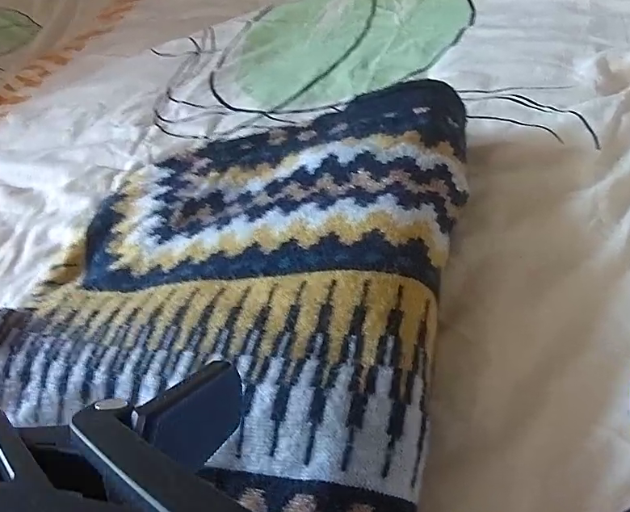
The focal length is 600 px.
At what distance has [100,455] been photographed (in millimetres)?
79

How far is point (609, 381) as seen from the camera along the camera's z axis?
207 millimetres

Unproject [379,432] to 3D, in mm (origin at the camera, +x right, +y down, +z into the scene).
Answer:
(19, 55, 183)

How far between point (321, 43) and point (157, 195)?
0.883 ft

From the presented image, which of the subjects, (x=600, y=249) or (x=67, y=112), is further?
(x=67, y=112)

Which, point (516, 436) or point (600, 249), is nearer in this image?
point (516, 436)

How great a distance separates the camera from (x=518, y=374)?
0.723ft

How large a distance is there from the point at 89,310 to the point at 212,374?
0.157 metres

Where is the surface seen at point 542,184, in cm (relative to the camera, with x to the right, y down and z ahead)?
(11.7, -3.7, 29.5)

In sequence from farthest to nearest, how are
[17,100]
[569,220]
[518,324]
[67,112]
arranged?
[17,100], [67,112], [569,220], [518,324]

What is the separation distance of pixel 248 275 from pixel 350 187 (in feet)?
0.212

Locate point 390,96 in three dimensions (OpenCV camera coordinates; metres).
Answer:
(0.040, -0.088, 0.324)

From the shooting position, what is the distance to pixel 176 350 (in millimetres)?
221

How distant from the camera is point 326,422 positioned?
0.600 ft

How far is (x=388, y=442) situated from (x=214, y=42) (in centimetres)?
49.7

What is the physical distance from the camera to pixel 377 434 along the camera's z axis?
0.598ft

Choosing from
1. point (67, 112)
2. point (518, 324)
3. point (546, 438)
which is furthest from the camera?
point (67, 112)

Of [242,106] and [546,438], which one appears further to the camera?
[242,106]

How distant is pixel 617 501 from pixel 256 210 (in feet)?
0.652

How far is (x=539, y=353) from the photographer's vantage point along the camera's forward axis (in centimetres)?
22.6

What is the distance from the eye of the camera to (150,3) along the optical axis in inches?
29.78

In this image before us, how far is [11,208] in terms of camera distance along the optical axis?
446 millimetres

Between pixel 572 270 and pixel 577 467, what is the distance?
0.099m
